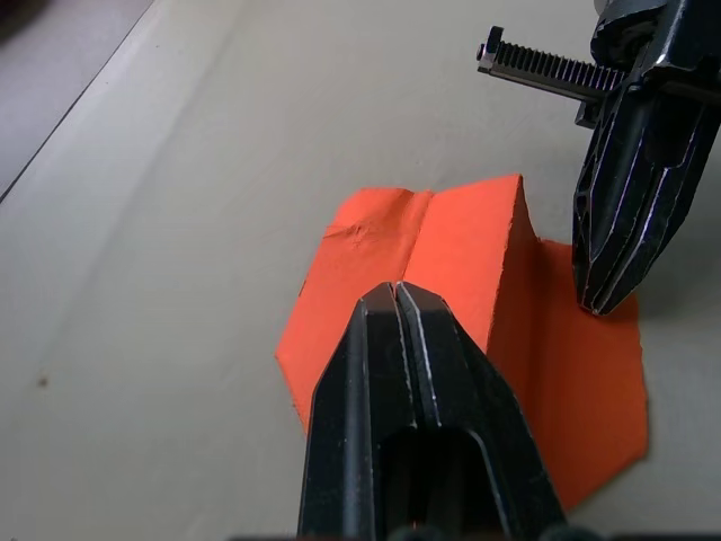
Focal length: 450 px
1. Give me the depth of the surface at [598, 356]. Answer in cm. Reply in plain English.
Along the camera's viewing axis, the surface at [598, 356] is 14.7 cm out.
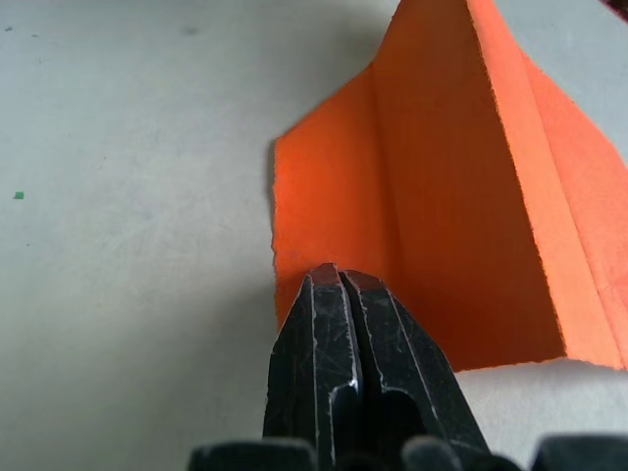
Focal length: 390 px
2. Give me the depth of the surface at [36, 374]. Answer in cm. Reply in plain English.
Along the camera's viewing axis, the surface at [36, 374] is 9.1 cm out.
